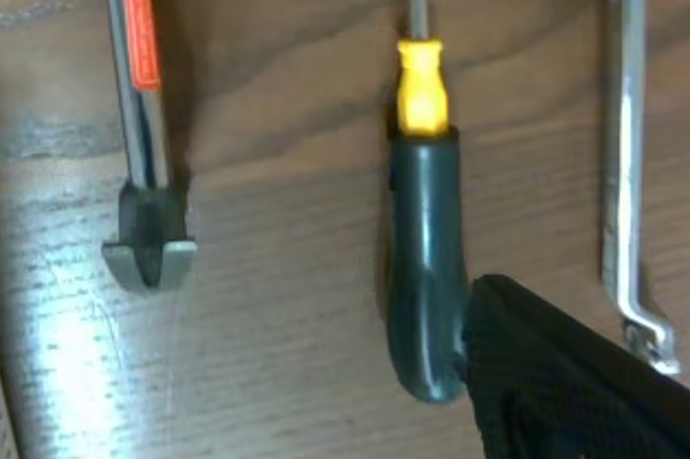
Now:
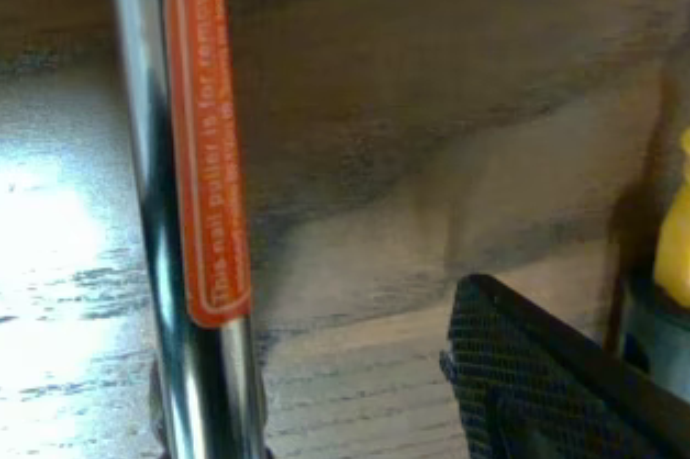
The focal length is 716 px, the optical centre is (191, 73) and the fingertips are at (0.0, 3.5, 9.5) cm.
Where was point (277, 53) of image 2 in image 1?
[184, 3]
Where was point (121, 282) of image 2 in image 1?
[104, 134]
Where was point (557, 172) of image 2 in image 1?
[340, 71]
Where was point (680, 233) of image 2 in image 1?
[401, 96]
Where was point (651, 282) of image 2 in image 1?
[396, 129]
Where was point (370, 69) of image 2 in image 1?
[232, 11]
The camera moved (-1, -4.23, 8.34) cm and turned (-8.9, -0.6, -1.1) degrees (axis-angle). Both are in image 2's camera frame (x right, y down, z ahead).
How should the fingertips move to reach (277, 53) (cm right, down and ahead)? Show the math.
In image 1: (184, 3)
Lens distortion: small
With the camera's turn undone = (184, 3) rotated by (8.9, 0.6, 1.1) degrees = (194, -112)
Parallax in y = -112 - 53 = -165 px
Pixels from centre = -112 - 73 = -185 px
Depth = (focal length * move down - pixels from centre * move ahead) / parallax = (716 * (-4.23) - (-185) * 8.34) / (-165) = (-3028.68 - (-1542.9)) / (-165) = -1485.78 / (-165) = 9.0 cm
Right of the camera = (x - centre x) * depth / focal length = (277 - 191) * 9.0 / 716 = 1.1 cm
Down from the camera = (y - centre y) * depth / focal length = (53 - 73) * 9.0 / 716 = -0.3 cm
Offset = (right, down, depth) - fingertips = (1.1, -0.3, 9.0) - (0.0, 3.5, 9.5) = (1.1, -3.8, -0.5) cm
Would the fingertips close on that exact spot? no
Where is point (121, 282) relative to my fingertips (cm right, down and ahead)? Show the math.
In image 1: (104, 134)
Lens distortion: small
With the camera's turn undone = (104, 134) rotated by (8.9, 0.6, 1.1) degrees = (112, 21)
Parallax in y = 21 - 282 = -261 px
Pixels from centre = 21 - 73 = -52 px
Depth = (focal length * move down - pixels from centre * move ahead) / parallax = (716 * (-4.23) - (-52) * 8.34) / (-261) = (-3028.68 - (-433.68)) / (-261) = -2595 / (-261) = 9.9 cm
Right of the camera = (x - centre x) * depth / focal length = (121 - 191) * 9.9 / 716 = -1.0 cm
Down from the camera = (y - centre y) * depth / focal length = (282 - 73) * 9.9 / 716 = 2.9 cm
Offset = (right, down, depth) - fingertips = (-1.0, 2.9, 9.9) - (0.0, 3.5, 9.5) = (-1.0, -0.6, 0.4) cm
Would the fingertips close on that exact spot? maybe
